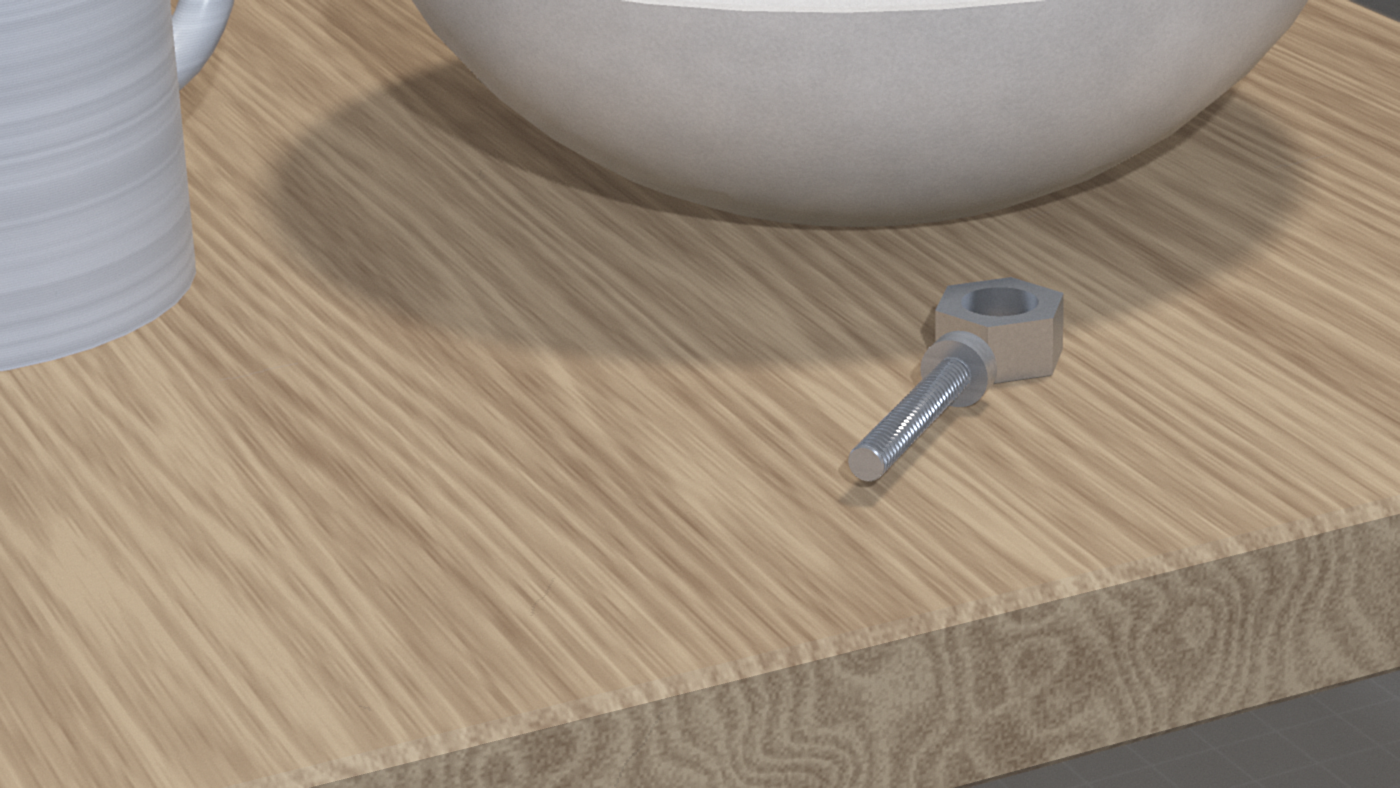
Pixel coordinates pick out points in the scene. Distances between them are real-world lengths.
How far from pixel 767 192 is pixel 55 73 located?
0.406 feet

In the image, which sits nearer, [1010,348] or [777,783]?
[777,783]

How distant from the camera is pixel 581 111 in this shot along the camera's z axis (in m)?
0.59

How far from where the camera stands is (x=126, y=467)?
1.755 ft

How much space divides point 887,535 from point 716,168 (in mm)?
108

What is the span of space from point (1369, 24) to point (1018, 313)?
191mm

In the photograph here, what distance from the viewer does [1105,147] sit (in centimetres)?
59.7

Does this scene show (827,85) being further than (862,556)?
Yes

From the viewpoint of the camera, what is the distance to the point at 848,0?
70.9 centimetres

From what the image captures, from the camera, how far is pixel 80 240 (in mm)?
573

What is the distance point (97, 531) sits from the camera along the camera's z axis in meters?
0.51

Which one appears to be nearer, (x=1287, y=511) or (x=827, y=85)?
(x=1287, y=511)

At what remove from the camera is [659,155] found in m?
0.59

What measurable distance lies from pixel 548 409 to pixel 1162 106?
124 mm

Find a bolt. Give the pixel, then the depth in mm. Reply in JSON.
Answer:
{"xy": [939, 388], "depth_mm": 534}

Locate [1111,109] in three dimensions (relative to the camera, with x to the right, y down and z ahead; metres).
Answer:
(0.070, -0.048, 0.583)

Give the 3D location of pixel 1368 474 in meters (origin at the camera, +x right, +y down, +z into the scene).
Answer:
(0.101, 0.012, 0.518)

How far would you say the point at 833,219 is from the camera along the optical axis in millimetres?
612
